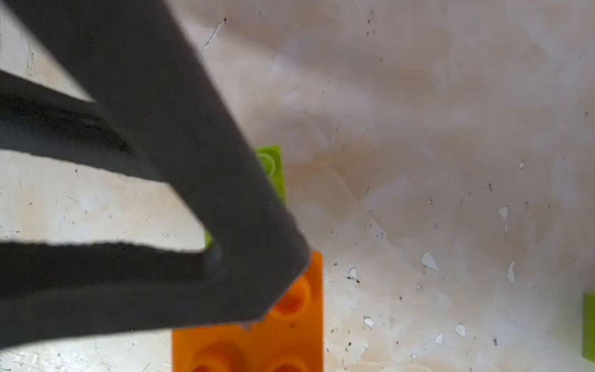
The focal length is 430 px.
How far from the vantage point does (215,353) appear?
8.6 centimetres

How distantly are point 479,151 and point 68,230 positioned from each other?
0.210 metres

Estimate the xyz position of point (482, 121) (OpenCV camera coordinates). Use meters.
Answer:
(0.091, -0.029, 0.234)

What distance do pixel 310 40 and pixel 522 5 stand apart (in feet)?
0.354

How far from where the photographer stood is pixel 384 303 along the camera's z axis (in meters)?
0.220

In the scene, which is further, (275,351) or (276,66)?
(276,66)

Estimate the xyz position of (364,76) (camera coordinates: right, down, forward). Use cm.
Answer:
(3.2, -5.0, 22.8)

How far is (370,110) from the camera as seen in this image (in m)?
0.227

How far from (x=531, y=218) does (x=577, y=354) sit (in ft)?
0.221

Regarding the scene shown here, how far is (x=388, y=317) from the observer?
0.719 ft

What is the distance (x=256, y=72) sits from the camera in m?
0.222

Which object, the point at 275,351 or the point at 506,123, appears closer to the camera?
the point at 275,351

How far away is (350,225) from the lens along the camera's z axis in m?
0.221

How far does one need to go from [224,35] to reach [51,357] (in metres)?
0.174

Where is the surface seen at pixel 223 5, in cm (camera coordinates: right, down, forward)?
(-3.9, -8.4, 22.3)

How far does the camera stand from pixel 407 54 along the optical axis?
232mm

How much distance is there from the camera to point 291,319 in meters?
0.088

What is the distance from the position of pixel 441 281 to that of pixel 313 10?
142mm

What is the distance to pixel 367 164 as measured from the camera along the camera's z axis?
225 millimetres

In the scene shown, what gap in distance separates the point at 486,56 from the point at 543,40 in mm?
30
